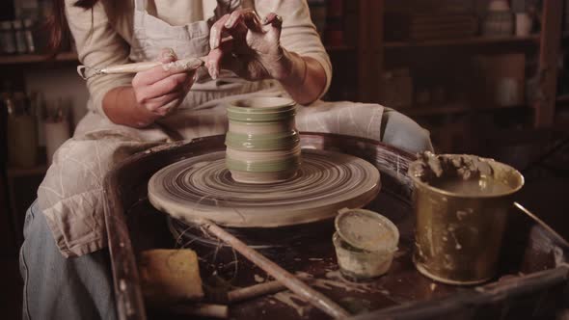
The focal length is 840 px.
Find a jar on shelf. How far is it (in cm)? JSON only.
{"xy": [20, 131], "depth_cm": 223.0}
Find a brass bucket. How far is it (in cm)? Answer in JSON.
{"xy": [461, 227], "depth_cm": 92.2}
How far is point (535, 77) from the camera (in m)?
2.925
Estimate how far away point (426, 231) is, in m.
0.953
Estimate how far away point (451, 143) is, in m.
2.745
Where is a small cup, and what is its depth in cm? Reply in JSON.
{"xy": [262, 141], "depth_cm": 111.6}
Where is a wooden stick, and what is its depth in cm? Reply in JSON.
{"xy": [257, 290], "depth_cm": 94.1}
